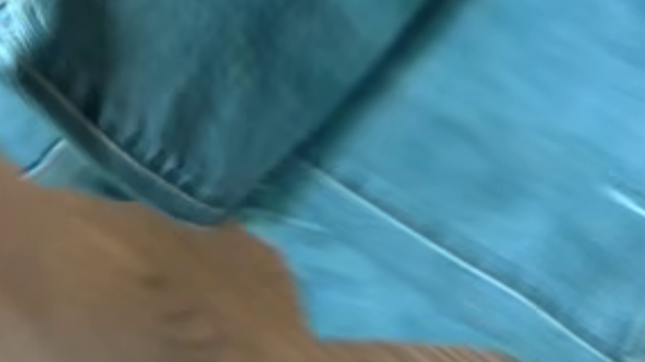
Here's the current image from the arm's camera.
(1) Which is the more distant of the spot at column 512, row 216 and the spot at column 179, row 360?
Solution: The spot at column 179, row 360
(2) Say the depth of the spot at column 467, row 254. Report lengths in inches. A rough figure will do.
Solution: Approx. 11 in
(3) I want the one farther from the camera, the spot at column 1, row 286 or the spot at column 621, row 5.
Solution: The spot at column 1, row 286
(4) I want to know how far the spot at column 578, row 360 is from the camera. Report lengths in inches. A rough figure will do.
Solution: Approx. 10 in
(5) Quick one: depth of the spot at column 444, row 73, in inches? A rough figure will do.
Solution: Approx. 11 in
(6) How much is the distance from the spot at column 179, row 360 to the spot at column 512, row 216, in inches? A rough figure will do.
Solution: Approx. 9 in
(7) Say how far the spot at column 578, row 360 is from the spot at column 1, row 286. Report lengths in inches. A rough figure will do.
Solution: Approx. 20 in
